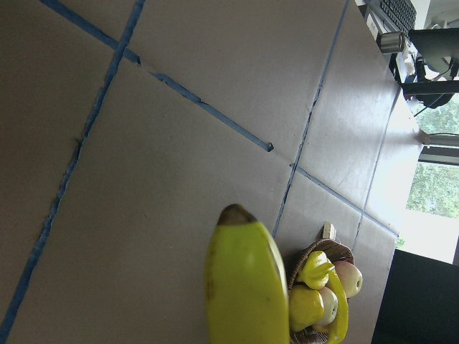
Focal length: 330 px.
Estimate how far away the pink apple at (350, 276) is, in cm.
72.6
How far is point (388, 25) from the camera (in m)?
1.072
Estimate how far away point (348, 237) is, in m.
0.879
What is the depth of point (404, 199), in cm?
120.1
